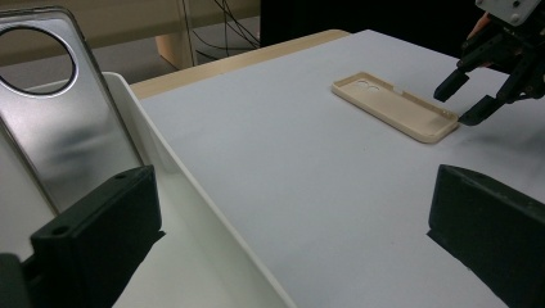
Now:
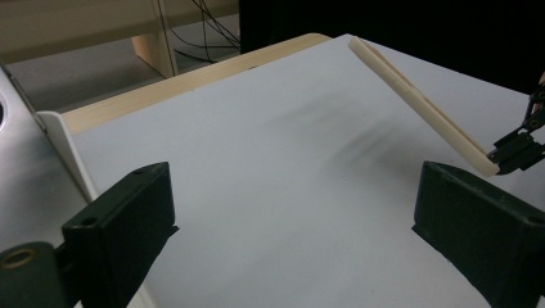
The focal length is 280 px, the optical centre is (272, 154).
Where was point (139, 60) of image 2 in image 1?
[161, 60]
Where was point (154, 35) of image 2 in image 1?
[178, 35]
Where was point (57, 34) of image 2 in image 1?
[89, 31]
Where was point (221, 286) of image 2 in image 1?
[251, 230]
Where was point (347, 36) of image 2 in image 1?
[367, 32]
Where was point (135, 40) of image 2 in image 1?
[159, 41]
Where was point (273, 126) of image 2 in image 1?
[295, 106]
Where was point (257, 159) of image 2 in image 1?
[281, 132]
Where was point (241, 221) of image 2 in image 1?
[267, 180]
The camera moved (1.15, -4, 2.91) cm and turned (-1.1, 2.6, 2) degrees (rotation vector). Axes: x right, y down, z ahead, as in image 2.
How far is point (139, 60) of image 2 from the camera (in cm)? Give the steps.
Match in image 1: (161, 60)
Lens distortion: small
Corrected for the turn = (161, 60) rotated by (1.1, -2.6, -2) degrees = (142, 56)
Parallax in y = 56 - 60 = -4 px, too small to triangulate
Estimated depth ≈ 200.8 cm
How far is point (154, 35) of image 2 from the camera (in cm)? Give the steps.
Match in image 1: (178, 35)
Lens distortion: small
Corrected for the turn = (178, 35) rotated by (1.1, -2.6, -2) degrees = (158, 30)
Parallax in y = 30 - 35 = -5 px, too small to triangulate
Estimated depth ≈ 162.8 cm
